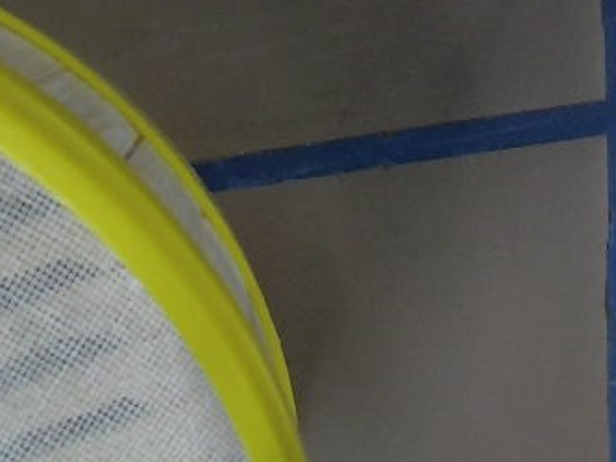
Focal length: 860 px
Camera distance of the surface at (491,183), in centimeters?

25.6 cm

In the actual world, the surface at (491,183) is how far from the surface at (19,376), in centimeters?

15.1 cm

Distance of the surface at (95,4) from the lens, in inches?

9.1 in

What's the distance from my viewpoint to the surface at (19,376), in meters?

0.158 m

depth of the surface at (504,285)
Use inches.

10.4 in

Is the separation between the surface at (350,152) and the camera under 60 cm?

yes

